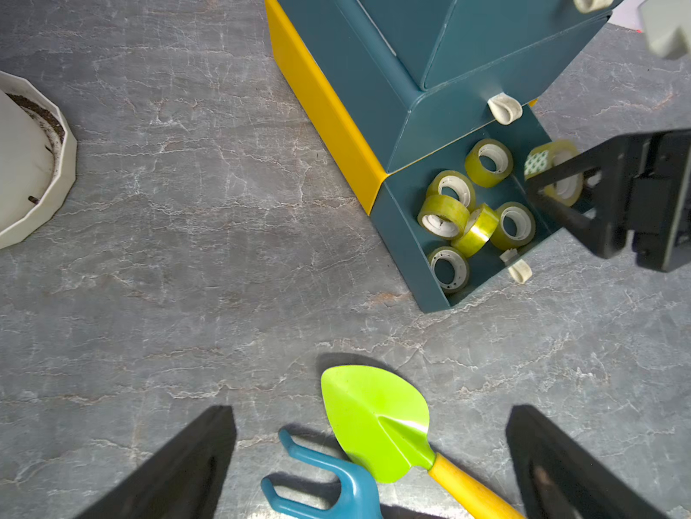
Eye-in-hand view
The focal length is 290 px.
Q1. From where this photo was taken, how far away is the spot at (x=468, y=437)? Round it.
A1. 25 cm

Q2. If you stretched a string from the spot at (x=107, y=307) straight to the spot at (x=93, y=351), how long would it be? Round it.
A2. 3 cm

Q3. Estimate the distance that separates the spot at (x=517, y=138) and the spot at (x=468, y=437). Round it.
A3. 28 cm

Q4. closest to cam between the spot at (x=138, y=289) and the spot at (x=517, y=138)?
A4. the spot at (x=138, y=289)

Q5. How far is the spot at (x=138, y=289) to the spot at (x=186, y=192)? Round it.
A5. 9 cm

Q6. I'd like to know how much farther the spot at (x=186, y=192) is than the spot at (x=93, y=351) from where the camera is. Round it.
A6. 4 cm

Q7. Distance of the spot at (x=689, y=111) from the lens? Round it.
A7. 40 cm

